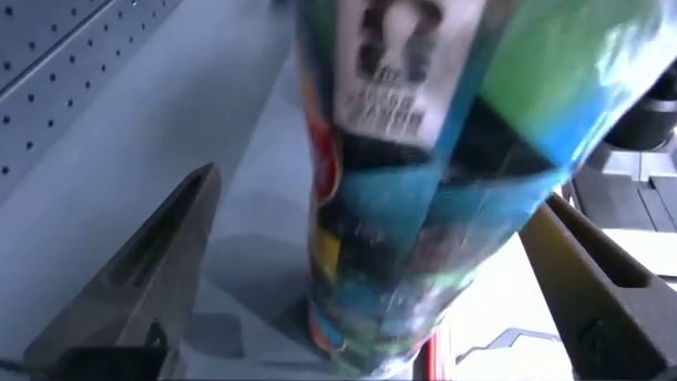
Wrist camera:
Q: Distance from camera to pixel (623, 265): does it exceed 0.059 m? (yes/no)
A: yes
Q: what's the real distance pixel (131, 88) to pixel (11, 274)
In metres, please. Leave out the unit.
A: 0.187
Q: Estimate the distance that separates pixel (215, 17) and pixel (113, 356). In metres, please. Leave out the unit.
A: 0.438
